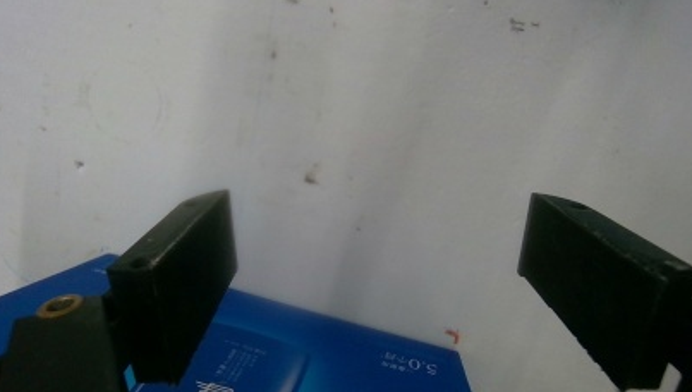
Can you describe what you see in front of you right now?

I see a pale, whitish surface with scattered dark specks and scuff marks. My two black gripper fingers reach in from the left and right with a gap between them. A flat-looking blue item with small light printing lies along the bottom, partly behind my left finger.

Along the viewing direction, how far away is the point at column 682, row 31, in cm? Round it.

Approximately 20cm.

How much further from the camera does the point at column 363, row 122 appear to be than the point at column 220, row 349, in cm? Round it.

Something like 4cm.

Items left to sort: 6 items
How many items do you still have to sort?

I have 6 items left to sort.

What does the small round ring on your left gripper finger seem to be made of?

It seems to be made of a brass-coloured metal.

